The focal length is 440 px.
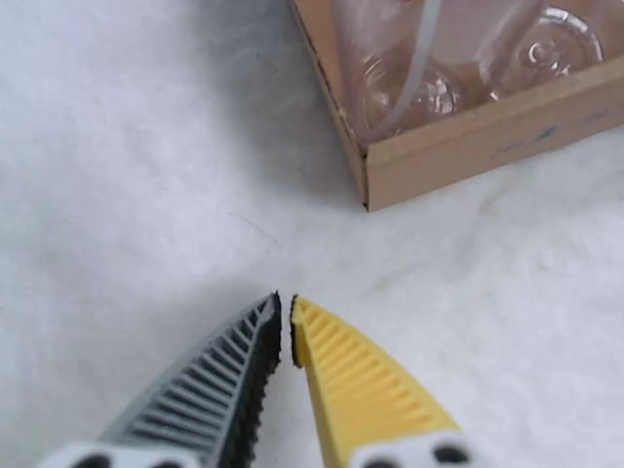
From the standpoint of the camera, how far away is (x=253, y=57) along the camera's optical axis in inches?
7.90

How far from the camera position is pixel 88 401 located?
17.9 centimetres

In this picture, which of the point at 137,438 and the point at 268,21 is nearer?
the point at 137,438

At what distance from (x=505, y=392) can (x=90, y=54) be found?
23.1 cm

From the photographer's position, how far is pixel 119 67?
208 mm

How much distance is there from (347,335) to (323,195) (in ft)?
0.270

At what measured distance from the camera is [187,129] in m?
0.199

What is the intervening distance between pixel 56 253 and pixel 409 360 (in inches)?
6.12

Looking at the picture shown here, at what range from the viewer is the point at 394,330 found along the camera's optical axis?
0.172 m

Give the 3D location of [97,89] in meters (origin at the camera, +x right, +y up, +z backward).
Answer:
(-0.097, 0.067, -0.207)

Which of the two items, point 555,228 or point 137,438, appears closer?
point 137,438

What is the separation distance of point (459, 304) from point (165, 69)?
0.541ft

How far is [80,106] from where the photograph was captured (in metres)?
0.206

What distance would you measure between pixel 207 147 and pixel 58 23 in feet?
0.325

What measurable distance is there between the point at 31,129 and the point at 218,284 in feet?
0.382

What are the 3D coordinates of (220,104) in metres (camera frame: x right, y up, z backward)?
(-0.039, 0.057, -0.200)

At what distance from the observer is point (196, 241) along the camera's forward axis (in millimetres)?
189

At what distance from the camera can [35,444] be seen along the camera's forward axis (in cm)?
18.0

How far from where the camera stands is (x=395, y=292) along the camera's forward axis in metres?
0.175

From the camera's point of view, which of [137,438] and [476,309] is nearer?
[137,438]

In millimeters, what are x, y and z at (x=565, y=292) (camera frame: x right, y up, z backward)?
(98, -23, -167)
